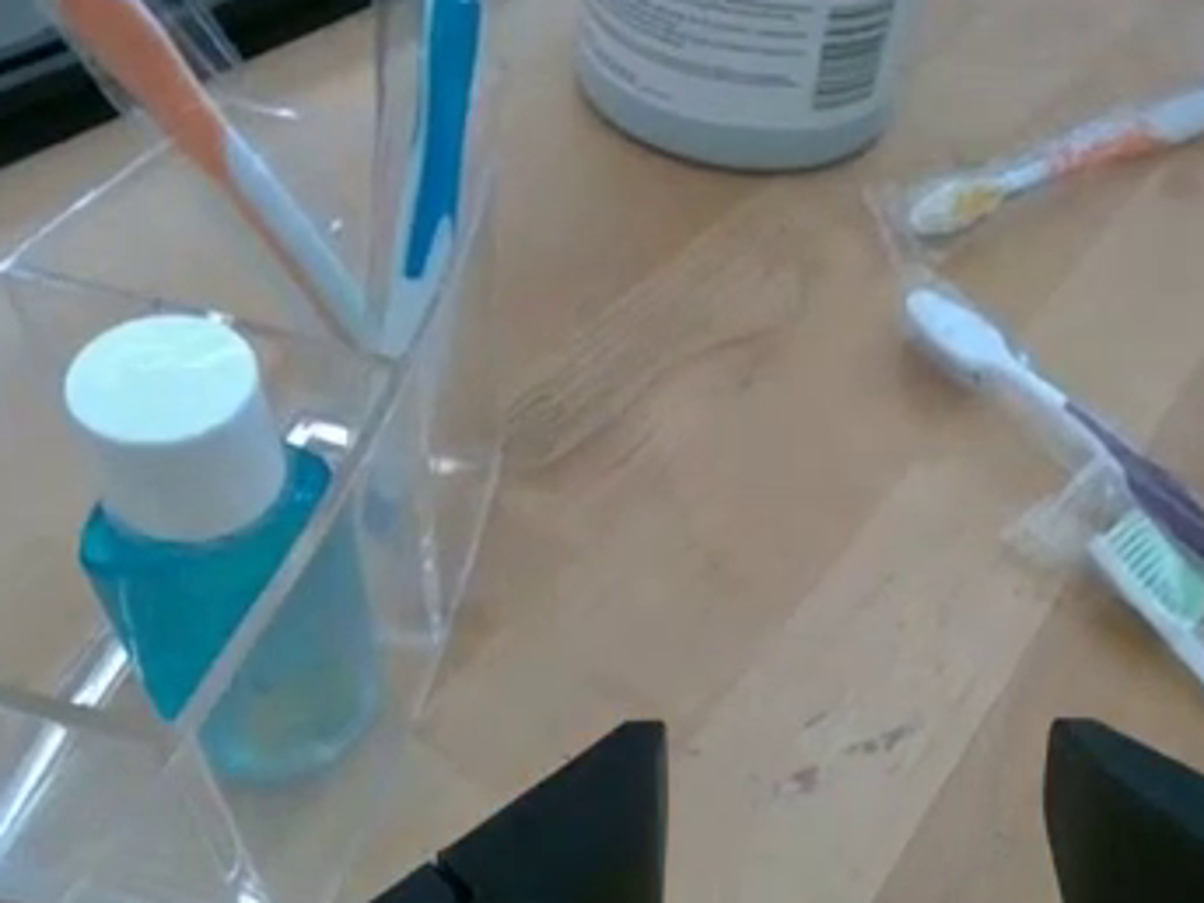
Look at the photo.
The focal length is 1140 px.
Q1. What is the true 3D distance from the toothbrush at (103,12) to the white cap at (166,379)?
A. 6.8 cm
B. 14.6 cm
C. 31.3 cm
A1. A

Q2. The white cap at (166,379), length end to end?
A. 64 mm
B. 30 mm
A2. B

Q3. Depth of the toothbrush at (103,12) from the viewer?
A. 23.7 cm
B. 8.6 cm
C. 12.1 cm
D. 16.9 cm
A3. D

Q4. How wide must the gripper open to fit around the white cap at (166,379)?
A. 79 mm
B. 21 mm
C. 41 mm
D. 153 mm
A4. B

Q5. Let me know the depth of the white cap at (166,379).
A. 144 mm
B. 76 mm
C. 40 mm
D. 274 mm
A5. A

